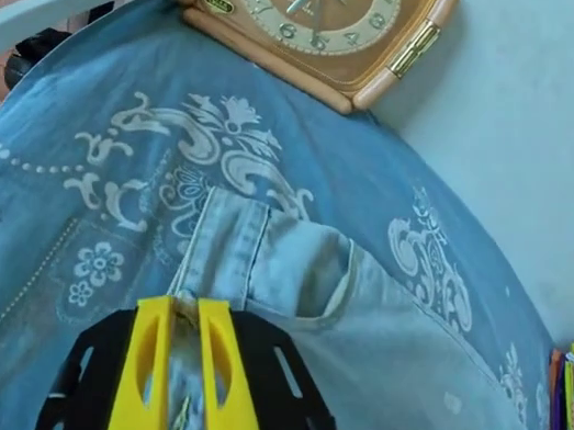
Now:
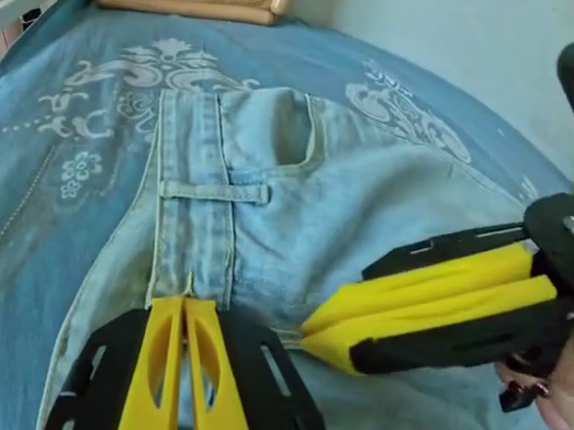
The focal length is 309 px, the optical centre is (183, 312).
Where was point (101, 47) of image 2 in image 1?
[166, 81]
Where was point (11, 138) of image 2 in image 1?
[30, 184]
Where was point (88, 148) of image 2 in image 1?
[112, 240]
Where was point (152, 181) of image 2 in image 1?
hidden
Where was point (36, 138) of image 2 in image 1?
[59, 198]
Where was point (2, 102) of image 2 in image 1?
[34, 120]
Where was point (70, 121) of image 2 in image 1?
[103, 185]
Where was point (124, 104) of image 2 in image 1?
[168, 186]
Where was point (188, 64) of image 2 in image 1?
[250, 145]
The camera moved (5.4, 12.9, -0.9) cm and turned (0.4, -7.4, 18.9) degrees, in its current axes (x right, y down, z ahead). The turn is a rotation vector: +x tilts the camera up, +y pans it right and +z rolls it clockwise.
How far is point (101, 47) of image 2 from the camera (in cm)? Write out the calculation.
In image 1: (166, 81)
Lens distortion: too large to triangulate
Estimated depth ≈ 39.1 cm
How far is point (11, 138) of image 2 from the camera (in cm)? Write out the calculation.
In image 1: (30, 184)
Lens distortion: too large to triangulate
Estimated depth ≈ 29.5 cm
